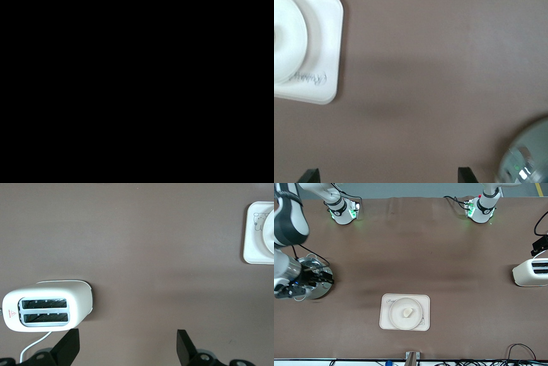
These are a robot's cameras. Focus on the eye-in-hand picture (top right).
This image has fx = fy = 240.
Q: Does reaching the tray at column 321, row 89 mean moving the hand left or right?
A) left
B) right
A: A
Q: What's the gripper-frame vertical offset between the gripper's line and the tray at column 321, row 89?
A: up: 8 millimeters
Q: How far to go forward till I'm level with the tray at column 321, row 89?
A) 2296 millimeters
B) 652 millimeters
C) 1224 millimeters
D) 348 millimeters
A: D
